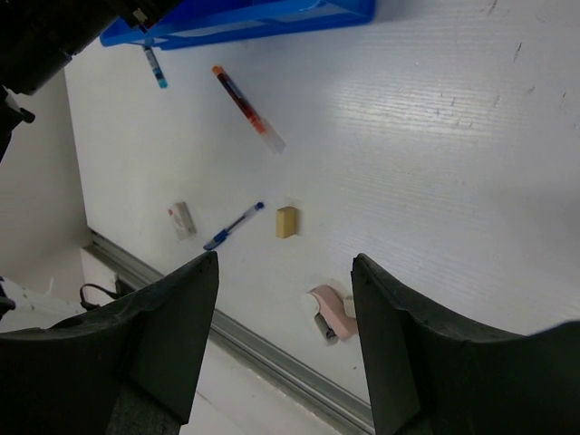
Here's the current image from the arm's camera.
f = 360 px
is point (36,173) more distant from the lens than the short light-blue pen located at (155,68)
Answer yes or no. yes
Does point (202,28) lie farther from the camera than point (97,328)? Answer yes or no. yes
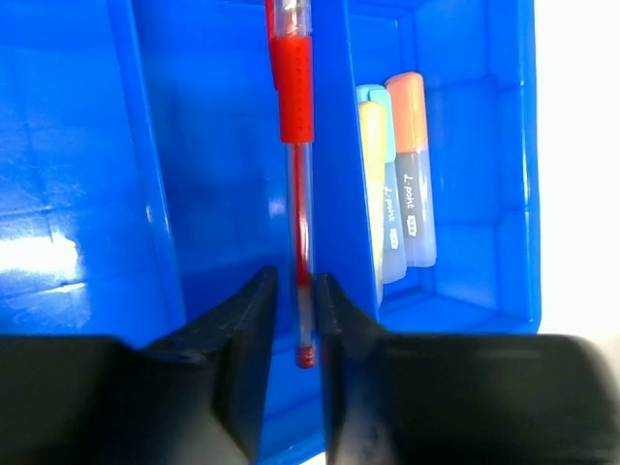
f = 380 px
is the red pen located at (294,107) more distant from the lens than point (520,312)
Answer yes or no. no
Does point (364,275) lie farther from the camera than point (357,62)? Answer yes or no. no
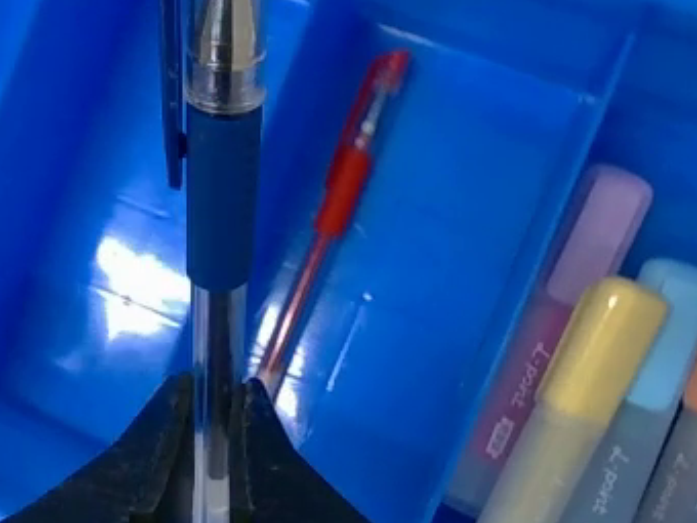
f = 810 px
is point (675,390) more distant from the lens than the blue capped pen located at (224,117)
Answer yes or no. yes
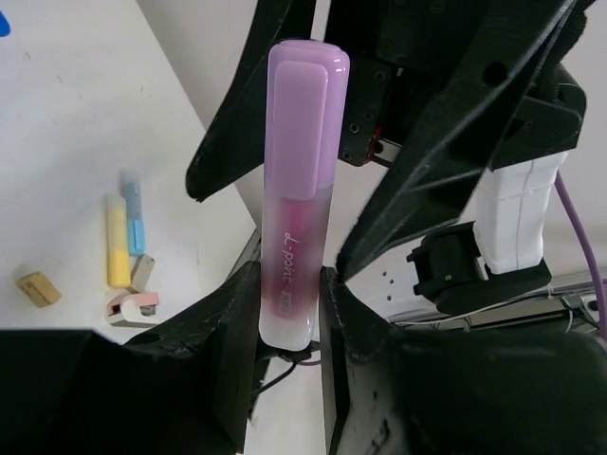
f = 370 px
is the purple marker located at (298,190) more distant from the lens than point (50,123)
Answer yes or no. no
